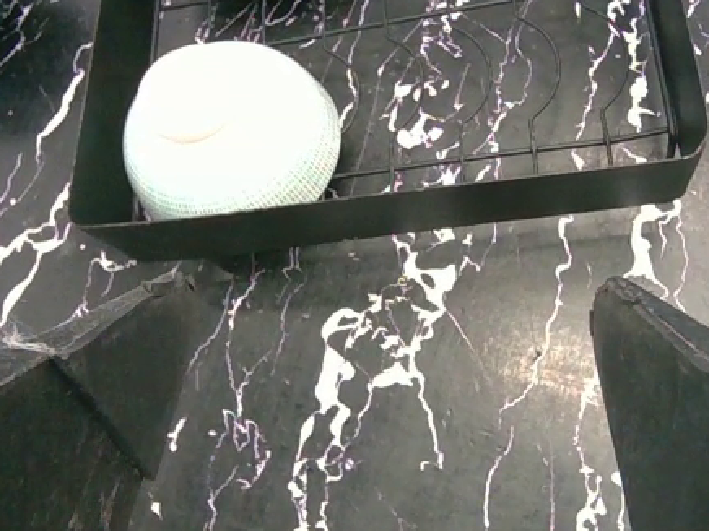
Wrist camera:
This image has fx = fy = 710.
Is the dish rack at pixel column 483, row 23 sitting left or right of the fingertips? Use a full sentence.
Measured against the claw, the dish rack at pixel column 483, row 23 lies right.

